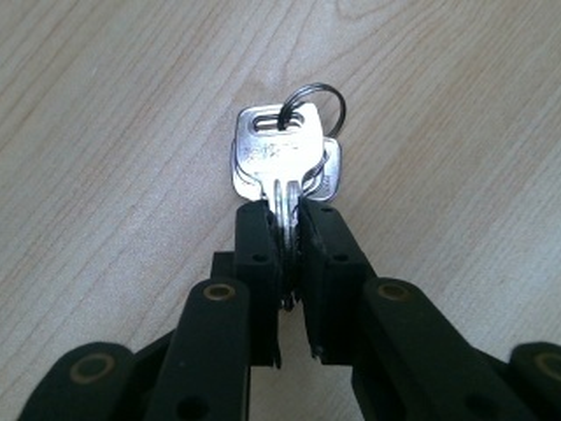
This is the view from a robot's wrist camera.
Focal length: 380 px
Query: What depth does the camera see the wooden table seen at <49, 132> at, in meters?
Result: Approximately 0.110 m.
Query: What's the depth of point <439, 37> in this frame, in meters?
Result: Point <439, 37> sits about 0.120 m away.
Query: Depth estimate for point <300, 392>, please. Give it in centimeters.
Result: Looks like 11.2 cm.
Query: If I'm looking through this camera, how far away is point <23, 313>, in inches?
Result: The camera is 4.2 in from point <23, 313>.
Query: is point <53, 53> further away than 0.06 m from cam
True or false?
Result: True
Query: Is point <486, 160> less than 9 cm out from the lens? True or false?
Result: False
